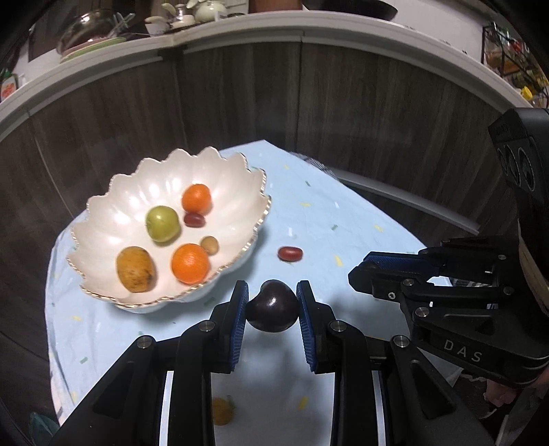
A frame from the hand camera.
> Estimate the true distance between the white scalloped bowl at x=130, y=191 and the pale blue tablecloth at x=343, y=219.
~13.6 inches
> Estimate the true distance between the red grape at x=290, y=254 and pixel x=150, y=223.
~7.1 inches
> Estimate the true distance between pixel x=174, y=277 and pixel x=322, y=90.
~17.7 inches
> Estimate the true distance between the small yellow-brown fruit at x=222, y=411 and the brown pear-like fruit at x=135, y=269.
~6.5 inches
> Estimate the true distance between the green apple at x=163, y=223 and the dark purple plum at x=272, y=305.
~7.9 inches
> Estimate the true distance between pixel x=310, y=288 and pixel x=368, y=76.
~17.1 inches
